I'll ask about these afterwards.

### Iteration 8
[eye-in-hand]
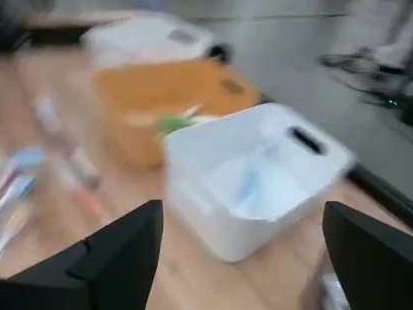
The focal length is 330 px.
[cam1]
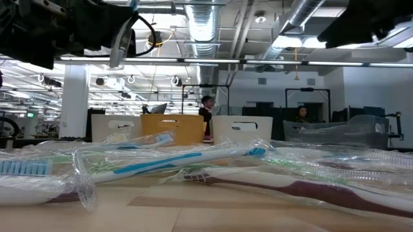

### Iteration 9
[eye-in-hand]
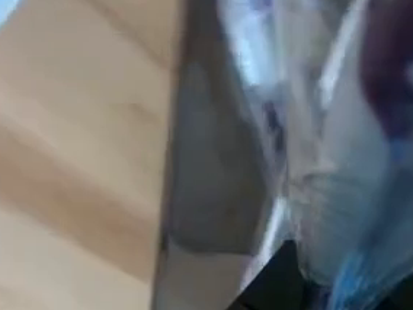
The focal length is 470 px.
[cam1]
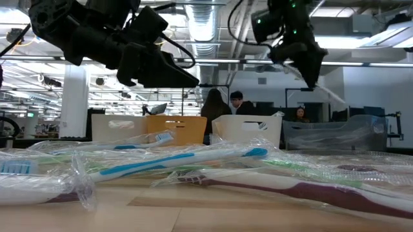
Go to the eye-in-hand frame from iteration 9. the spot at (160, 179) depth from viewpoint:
0.27 m
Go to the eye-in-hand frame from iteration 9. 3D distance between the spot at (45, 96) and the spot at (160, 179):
0.07 m
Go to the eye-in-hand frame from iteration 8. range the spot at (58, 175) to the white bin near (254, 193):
0.24 m
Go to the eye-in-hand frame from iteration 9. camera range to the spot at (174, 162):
0.26 m
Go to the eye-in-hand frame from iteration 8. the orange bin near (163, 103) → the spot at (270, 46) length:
3.18 m
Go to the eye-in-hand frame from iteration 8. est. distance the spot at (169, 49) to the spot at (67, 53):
0.20 m
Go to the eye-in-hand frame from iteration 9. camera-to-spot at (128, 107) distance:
0.25 m
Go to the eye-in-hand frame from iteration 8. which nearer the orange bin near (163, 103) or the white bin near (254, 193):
the white bin
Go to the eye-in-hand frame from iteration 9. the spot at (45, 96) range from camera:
0.24 m
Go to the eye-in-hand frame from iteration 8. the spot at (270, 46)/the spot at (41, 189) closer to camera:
the spot at (41, 189)
